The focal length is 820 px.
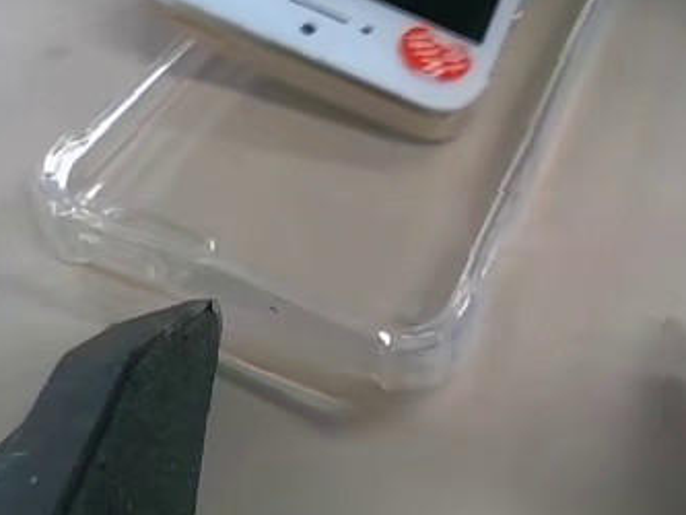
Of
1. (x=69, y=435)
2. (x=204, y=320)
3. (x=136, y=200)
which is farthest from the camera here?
(x=136, y=200)

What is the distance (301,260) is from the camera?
11.7 cm

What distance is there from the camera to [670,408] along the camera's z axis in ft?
0.347

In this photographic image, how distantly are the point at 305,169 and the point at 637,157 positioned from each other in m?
0.054

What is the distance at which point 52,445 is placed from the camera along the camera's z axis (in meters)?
0.065

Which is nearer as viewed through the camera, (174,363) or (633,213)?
(174,363)

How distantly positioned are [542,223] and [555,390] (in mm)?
28

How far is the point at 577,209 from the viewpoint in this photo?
0.410ft

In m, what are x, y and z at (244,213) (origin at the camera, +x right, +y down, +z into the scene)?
(-0.014, -0.006, 0.121)

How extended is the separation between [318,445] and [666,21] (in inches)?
4.04

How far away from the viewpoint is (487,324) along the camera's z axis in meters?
0.113

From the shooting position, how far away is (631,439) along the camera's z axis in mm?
103

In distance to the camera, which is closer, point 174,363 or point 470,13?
point 174,363

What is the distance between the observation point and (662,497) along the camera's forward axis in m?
0.099

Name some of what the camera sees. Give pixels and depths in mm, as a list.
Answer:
- case (340, 242): 119 mm

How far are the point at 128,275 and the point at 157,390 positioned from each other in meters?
0.039

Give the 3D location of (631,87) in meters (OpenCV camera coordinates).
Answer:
(0.050, -0.030, 0.139)

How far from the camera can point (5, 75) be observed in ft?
0.431
